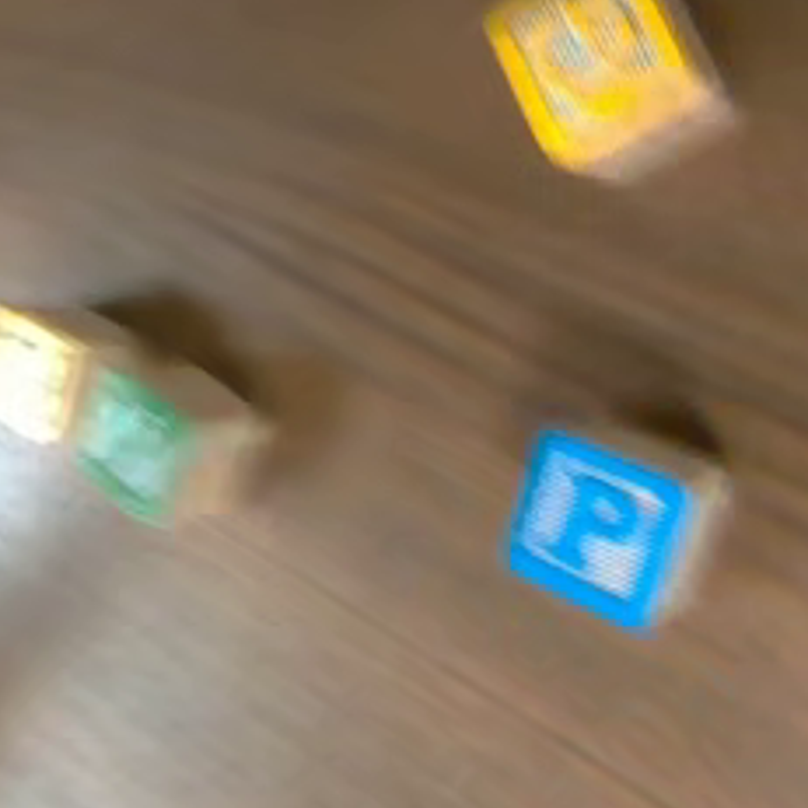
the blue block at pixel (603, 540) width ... 34mm
